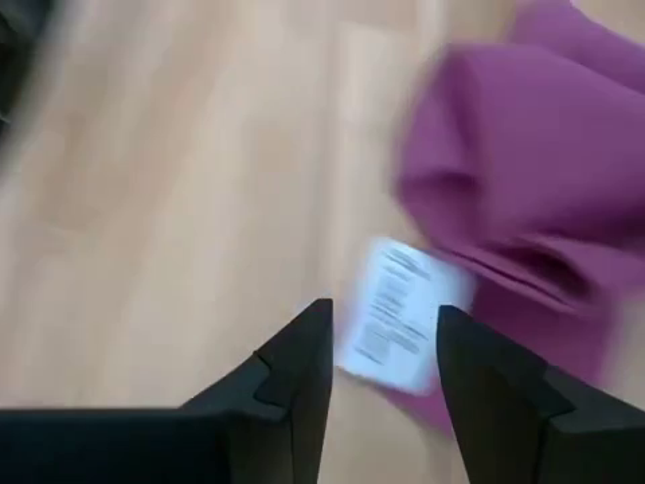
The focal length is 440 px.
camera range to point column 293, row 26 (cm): 23.4
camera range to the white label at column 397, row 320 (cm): 17.0
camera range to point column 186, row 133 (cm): 20.1
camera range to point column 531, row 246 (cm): 15.3
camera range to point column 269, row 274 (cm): 17.7
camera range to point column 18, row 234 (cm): 17.7
